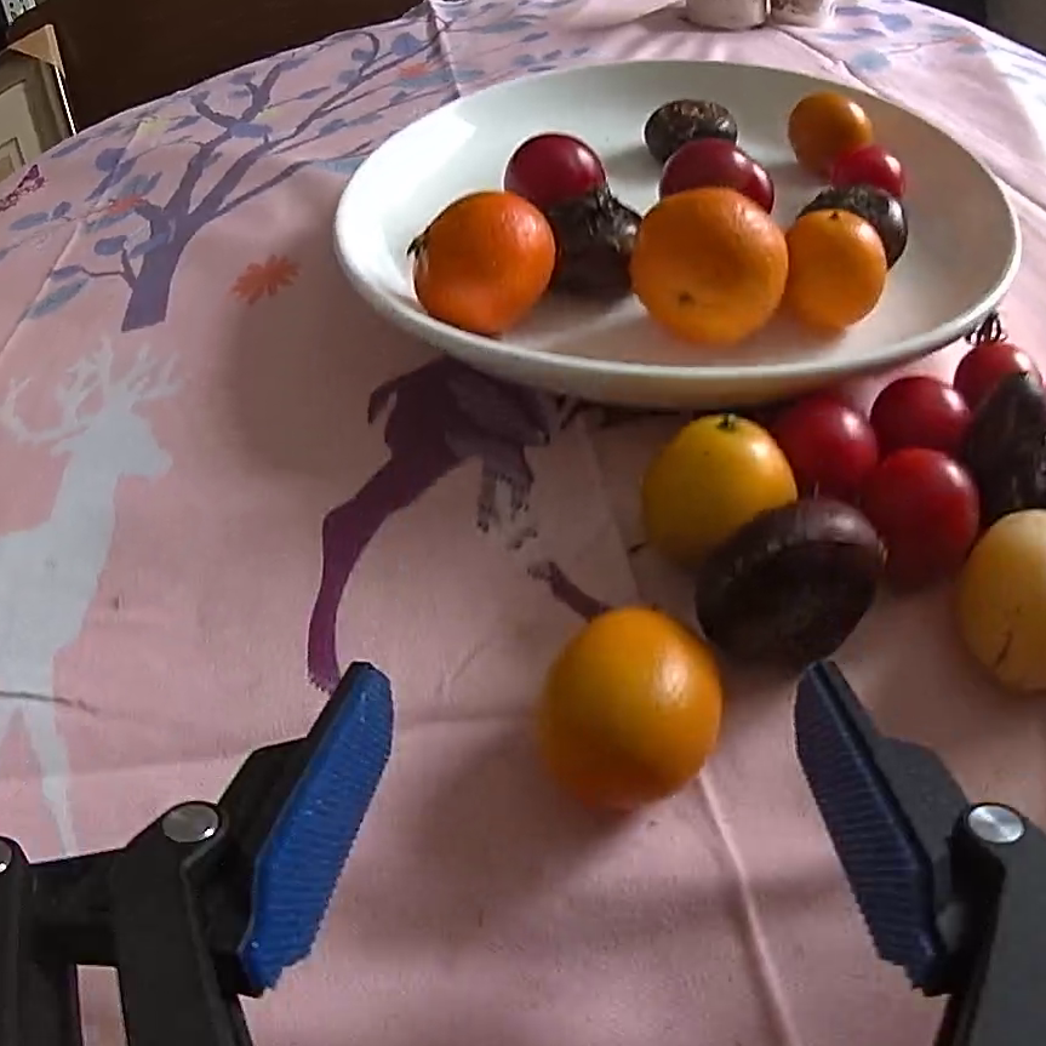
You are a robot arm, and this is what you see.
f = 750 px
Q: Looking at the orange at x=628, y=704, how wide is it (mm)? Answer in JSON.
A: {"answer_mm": 34}
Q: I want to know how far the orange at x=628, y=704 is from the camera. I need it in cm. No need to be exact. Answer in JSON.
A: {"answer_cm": 13}
